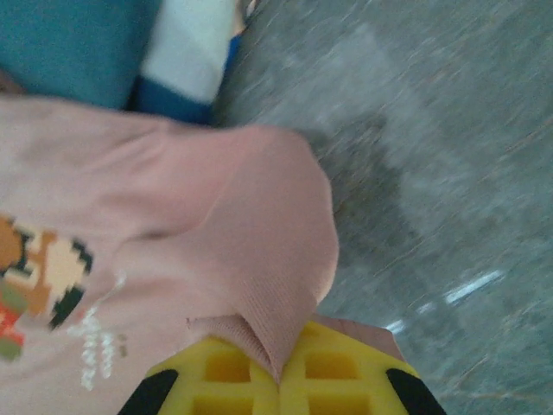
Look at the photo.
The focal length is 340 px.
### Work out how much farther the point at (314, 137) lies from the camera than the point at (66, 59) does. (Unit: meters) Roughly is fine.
0.05 meters

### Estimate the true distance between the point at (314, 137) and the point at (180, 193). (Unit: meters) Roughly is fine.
0.09 meters

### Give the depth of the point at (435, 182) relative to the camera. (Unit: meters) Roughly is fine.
0.20 meters

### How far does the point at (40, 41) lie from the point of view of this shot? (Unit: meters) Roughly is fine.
0.16 meters

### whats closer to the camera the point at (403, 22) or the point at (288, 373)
The point at (288, 373)

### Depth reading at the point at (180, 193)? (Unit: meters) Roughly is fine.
0.20 meters

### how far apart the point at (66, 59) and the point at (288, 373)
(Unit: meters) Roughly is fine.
0.18 meters

